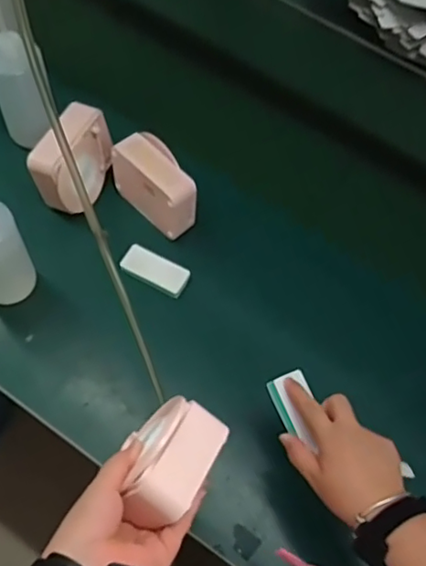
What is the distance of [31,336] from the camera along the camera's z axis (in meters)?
0.78

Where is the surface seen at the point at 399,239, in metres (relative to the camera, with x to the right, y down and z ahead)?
(0.266, -0.059, 0.862)

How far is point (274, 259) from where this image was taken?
85.8 cm

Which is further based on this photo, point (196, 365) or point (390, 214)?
point (390, 214)

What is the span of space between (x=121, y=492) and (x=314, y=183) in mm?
609

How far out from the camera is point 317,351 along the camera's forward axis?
81.0 cm

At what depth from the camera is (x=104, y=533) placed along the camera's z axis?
0.42 metres

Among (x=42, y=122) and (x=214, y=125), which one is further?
(x=214, y=125)

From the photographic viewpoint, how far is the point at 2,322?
792mm

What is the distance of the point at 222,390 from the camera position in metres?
0.76

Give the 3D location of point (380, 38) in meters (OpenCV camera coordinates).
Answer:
(0.290, -0.418, 1.076)

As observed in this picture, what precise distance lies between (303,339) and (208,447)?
0.36 meters

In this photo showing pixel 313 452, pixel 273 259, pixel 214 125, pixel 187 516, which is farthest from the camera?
pixel 214 125

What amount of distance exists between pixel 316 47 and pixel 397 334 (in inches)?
26.49

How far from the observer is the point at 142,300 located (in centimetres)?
81.0

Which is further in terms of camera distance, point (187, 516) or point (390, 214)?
point (390, 214)

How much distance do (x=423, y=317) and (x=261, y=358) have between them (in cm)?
23.0

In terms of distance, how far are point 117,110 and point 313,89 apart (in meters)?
0.48

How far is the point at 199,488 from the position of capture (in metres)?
0.46

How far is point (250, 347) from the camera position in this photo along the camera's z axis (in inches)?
31.75

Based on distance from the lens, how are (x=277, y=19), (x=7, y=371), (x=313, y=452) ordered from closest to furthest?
(x=313, y=452), (x=7, y=371), (x=277, y=19)

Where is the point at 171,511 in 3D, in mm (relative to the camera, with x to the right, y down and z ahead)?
(-32, 178, 445)

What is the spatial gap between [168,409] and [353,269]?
447mm
